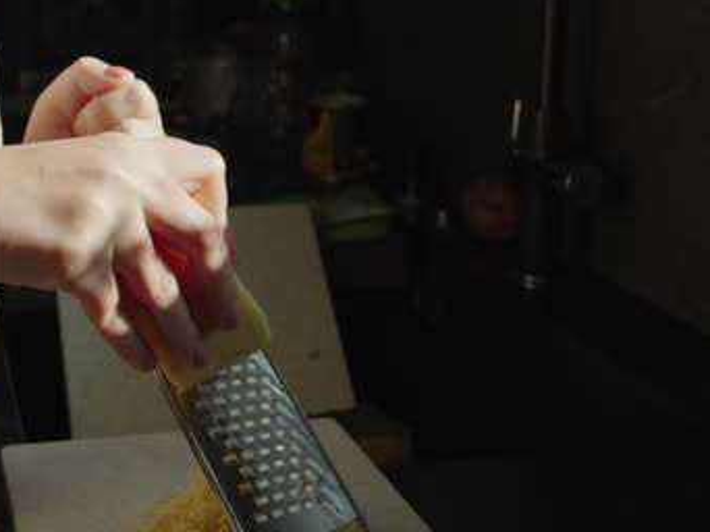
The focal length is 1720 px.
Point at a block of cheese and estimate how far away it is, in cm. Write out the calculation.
Position in the image: (214, 341)
Endpoints: (156, 354), (268, 329)
Size in pixels = √((268 - 156)² + (354 - 329)²) = 115 px
True size ≈ 4.6 cm
Distance = focal length × true size / size in pixels = 1720 × 4.6 / 115 = 68.8 cm
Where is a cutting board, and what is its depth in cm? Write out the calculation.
Position in the image: (283, 302)
Endpoints: (67, 400), (326, 285)
Size in pixels = √((326 - 67)² + (400 - 285)²) = 283 px
True size ≈ 19.1 cm
Distance = focal length × true size / size in pixels = 1720 × 19.1 / 283 = 116.1 cm
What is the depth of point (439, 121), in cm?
124.9
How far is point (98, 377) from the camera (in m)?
1.122
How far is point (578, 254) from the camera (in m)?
1.081
